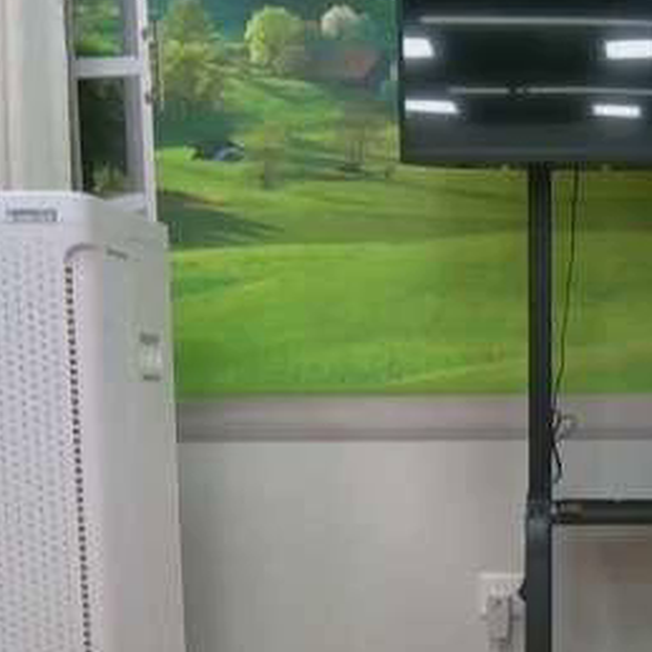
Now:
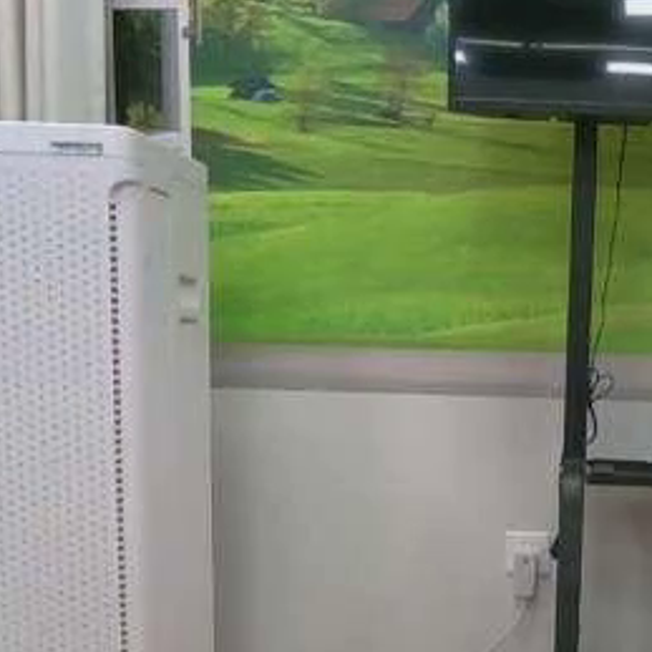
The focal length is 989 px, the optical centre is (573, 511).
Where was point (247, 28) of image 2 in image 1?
[208, 91]
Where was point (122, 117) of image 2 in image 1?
[88, 181]
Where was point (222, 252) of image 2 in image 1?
[187, 309]
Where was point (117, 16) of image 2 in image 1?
[81, 84]
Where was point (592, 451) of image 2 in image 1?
[558, 492]
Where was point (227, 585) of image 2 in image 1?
[203, 637]
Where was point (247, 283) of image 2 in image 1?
[214, 337]
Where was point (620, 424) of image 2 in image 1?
[585, 463]
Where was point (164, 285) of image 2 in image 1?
[125, 344]
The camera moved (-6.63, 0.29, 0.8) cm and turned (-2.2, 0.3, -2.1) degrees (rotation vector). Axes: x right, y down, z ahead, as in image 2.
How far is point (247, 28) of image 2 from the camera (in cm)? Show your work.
Same point in image 1: (208, 91)
Lens distortion: small
Without the rotation = (208, 91) rotated by (2.2, -0.3, 2.1) degrees = (212, 31)
Disparity in x = 212 - 247 = -35 px
Pixels from centre = 212 - 573 = -361 px
Depth = (focal length × move right - pixels from centre × move ahead) / disparity = (989 × (-6.63) - (-361) × 0.8) / (-35) = (-6557.07 - (-288.8)) / (-35) = -6268.27 / (-35) = 179.1 cm
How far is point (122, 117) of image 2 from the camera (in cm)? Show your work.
Same point in image 1: (88, 181)
Lens distortion: small
Without the rotation = (88, 181) rotated by (2.2, -0.3, 2.1) degrees = (88, 119)
Disparity in x = 88 - 122 = -34 px
Pixels from centre = 88 - 573 = -485 px
Depth = (focal length × move right - pixels from centre × move ahead) / disparity = (989 × (-6.63) - (-485) × 0.8) / (-34) = (-6557.07 - (-388)) / (-34) = -6169.07 / (-34) = 181.4 cm
